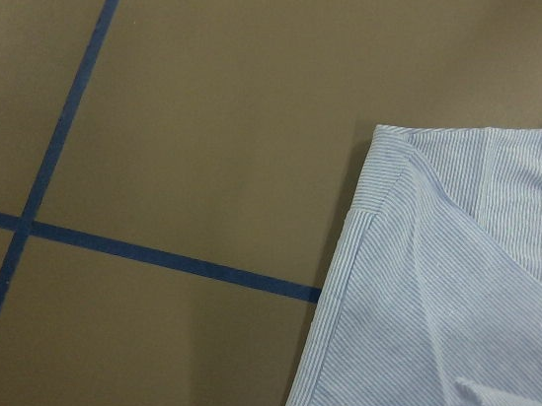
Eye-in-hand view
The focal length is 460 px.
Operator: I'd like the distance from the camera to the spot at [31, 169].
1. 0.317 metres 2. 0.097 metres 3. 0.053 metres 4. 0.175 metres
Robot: 1
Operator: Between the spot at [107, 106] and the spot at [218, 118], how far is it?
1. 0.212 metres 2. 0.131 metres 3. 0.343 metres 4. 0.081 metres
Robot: 4
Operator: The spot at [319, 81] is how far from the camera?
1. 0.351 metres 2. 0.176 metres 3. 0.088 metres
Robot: 1
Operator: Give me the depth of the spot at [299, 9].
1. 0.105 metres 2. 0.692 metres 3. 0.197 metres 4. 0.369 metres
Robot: 4
